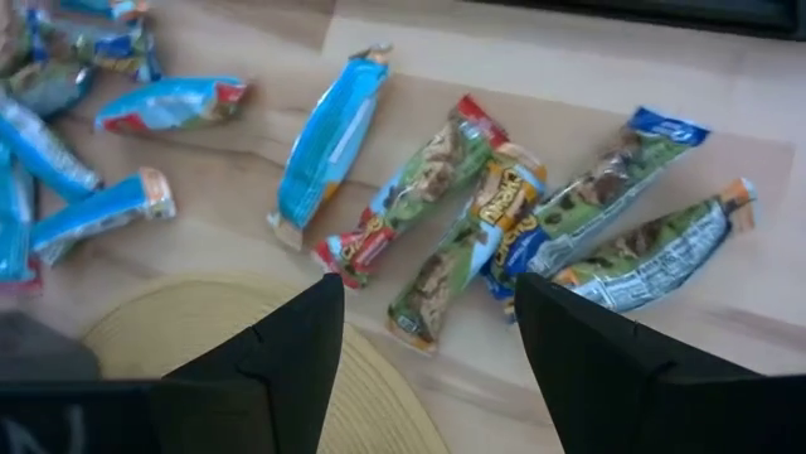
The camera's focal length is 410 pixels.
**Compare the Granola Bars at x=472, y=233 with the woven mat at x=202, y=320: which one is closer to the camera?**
Closer: the Granola Bars

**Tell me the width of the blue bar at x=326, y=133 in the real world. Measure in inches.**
I'd put it at 1.4 inches.

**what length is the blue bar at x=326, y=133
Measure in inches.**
I make the blue bar at x=326, y=133 about 5.5 inches.

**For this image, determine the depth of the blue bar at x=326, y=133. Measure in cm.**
The depth is 24.6 centimetres.

